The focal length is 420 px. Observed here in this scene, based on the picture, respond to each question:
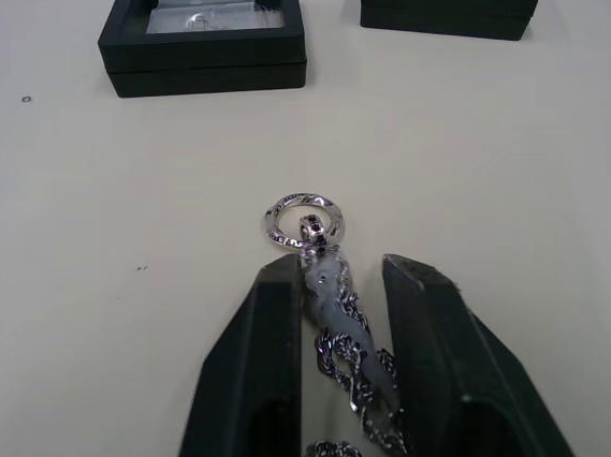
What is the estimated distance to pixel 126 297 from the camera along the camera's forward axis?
103 mm

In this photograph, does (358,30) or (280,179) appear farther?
(358,30)

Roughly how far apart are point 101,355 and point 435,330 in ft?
0.240

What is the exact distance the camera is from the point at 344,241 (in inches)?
4.36

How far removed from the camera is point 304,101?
14.9cm

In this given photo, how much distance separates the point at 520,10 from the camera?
16.6 cm

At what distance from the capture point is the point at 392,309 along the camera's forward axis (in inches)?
3.62

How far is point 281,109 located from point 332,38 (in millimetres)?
51

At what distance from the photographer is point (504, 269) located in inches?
4.16

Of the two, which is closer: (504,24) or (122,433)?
(122,433)

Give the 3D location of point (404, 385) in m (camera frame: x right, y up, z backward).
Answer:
(0.019, -0.030, -0.081)

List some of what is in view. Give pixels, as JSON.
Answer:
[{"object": "crumpled silver chain", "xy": [340, 337]}]

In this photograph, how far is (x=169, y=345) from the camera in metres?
0.096

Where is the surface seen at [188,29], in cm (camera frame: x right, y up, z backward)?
(-4.7, 8.0, -16.8)

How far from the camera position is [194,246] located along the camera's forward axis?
112mm

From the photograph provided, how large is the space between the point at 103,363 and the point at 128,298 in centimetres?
1.6

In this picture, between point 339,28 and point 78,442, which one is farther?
point 339,28

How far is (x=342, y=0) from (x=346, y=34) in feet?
0.098
